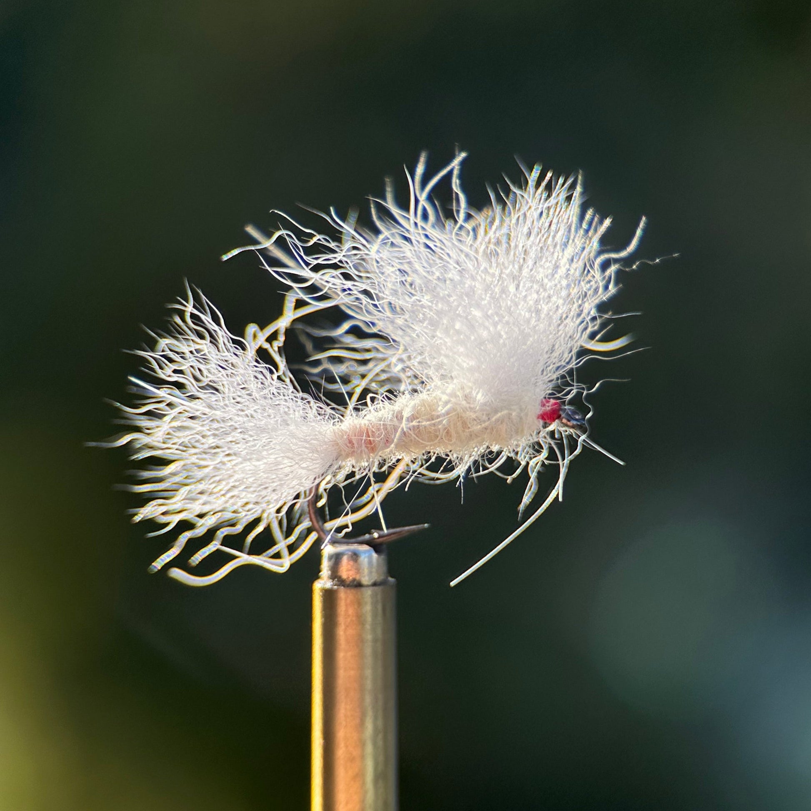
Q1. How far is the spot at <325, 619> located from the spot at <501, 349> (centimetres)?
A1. 0.9 centimeters

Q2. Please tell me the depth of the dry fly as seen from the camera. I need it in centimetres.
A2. 3.4 centimeters

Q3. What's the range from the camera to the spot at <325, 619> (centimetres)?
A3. 2.9 centimeters

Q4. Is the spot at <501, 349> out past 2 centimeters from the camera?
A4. yes

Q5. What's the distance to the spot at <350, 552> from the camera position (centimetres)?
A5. 2.9 centimeters

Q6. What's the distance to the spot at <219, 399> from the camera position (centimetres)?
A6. 3.4 centimeters

